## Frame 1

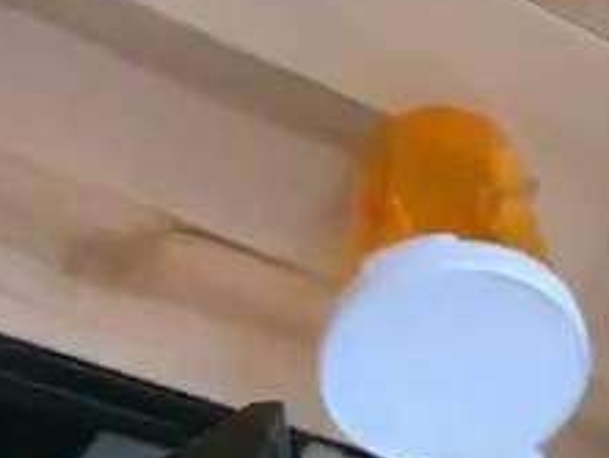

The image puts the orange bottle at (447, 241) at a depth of fourteen centimetres.
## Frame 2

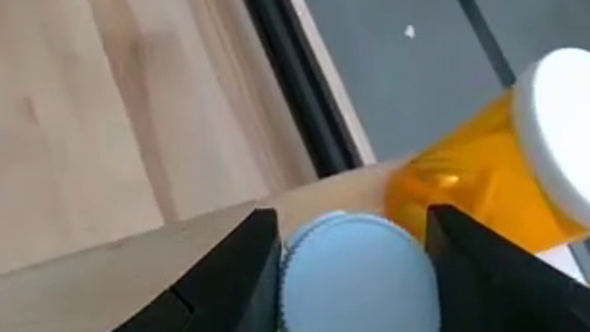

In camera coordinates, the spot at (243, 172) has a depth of thirty-five centimetres.
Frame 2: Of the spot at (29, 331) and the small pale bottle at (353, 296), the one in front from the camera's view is the small pale bottle at (353, 296).
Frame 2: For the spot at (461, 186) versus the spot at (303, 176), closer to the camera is the spot at (461, 186).
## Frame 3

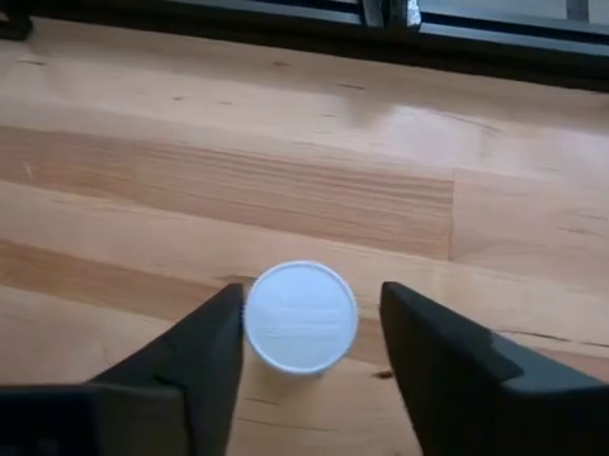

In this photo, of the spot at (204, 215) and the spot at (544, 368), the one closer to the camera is the spot at (544, 368).
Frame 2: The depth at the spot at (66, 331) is fourteen centimetres.
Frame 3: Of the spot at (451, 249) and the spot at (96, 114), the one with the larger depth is the spot at (96, 114).
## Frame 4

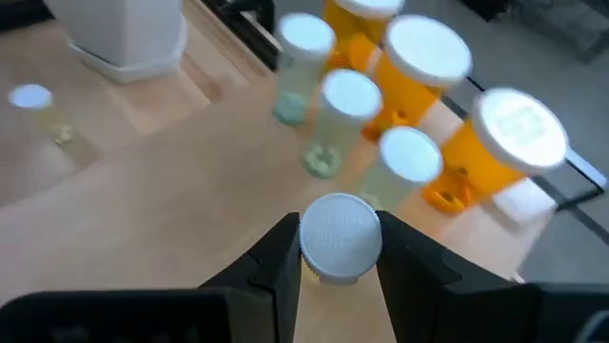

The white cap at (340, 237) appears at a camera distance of nine centimetres.
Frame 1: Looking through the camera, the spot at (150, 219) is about twenty-two centimetres away.
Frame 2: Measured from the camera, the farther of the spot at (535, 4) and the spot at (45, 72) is the spot at (535, 4).
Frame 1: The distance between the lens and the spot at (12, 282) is twenty-three centimetres.
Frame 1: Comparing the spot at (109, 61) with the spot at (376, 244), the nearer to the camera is the spot at (376, 244).
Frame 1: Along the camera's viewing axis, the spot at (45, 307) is twenty-three centimetres out.
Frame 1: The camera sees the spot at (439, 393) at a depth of fifteen centimetres.
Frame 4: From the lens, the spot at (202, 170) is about seventeen centimetres away.
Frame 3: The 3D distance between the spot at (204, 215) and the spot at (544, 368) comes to thirteen centimetres.
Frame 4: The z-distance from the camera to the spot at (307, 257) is nine centimetres.
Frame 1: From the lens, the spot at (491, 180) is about seventeen centimetres away.
